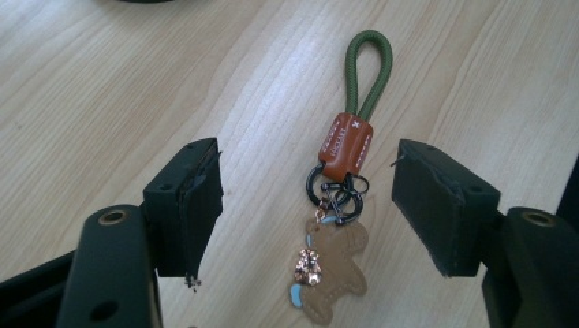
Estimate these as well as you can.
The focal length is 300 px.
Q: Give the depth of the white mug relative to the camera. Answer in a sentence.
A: I can't find the white mug in this picture.
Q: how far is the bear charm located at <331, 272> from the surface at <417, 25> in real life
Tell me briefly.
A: About 7.0 inches, straight-line.
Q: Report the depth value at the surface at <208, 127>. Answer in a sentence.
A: The surface at <208, 127> sits about 7.4 inches away.
